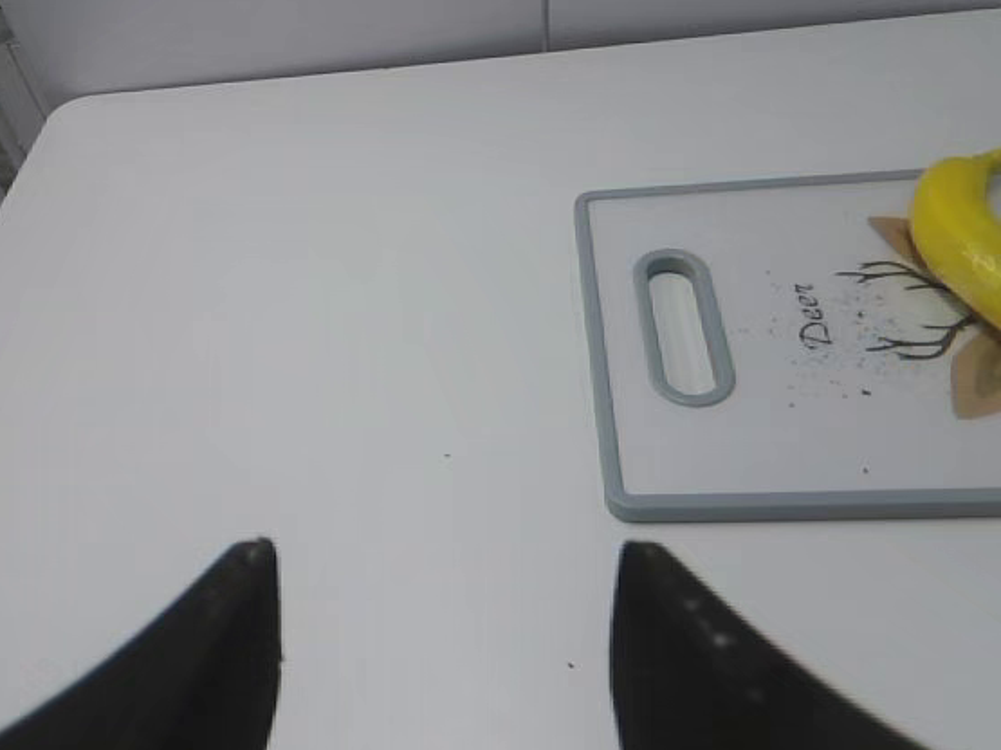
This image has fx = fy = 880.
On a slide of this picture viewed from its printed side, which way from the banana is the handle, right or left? Left.
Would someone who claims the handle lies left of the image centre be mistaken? Yes.
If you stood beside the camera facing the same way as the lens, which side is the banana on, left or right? Right.
